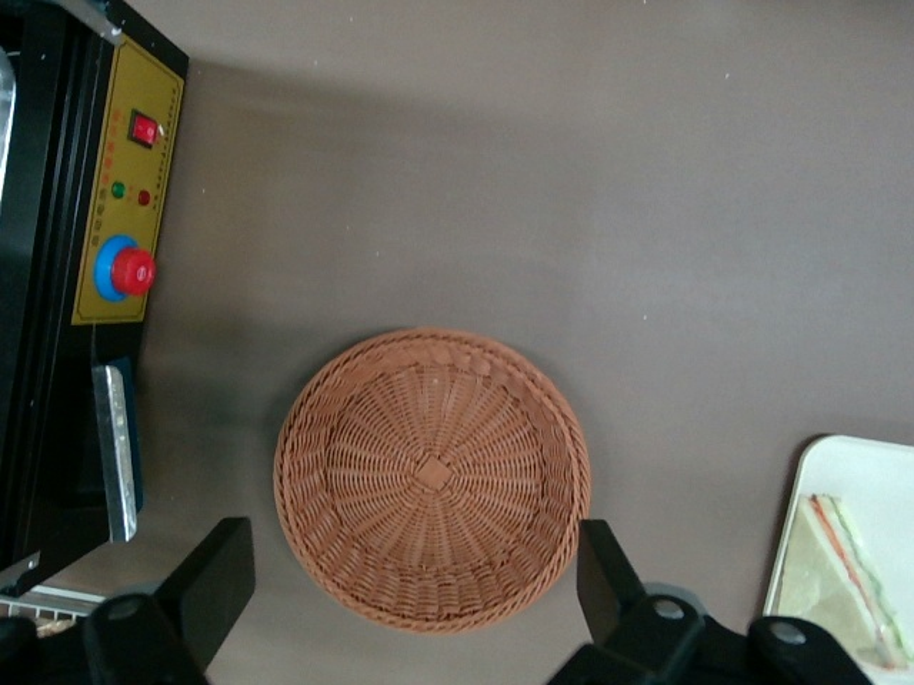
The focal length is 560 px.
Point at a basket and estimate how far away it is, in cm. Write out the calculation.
Pixel: (430, 428)
Endpoints: (274, 480), (590, 480)
Apparent size = 590 − 274 = 316 px
Actual size ≈ 29.3 cm
Depth = focal length × actual size ÷ apparent size = 560 × 29.3 ÷ 316 = 51.9 cm
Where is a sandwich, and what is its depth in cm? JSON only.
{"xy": [851, 577], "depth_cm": 55.0}
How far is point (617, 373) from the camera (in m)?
0.55
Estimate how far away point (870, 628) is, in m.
0.56
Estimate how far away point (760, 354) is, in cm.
53.7
